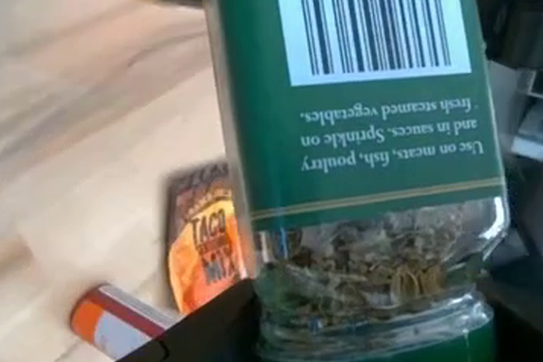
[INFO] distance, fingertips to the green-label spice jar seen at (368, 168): 4.2 cm
